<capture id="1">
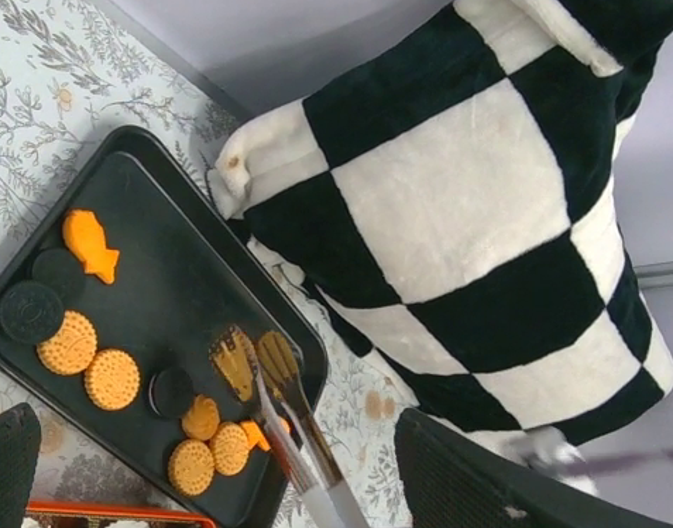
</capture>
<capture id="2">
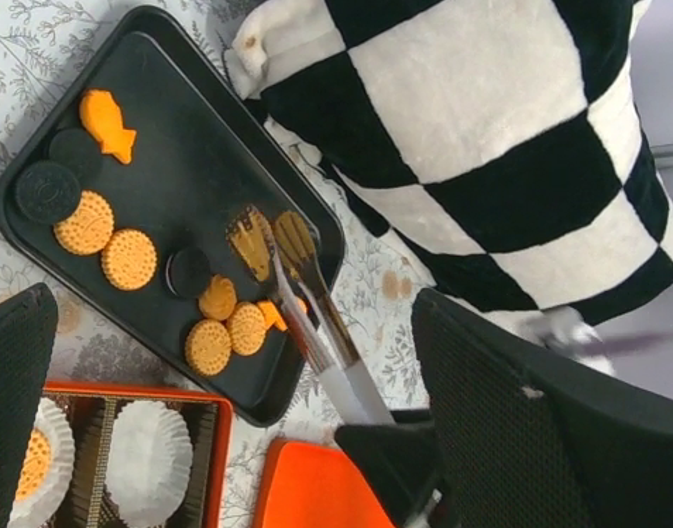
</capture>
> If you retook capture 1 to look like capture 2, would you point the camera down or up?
down
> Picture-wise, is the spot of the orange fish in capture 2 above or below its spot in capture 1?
above
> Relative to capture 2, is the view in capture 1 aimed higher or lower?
higher
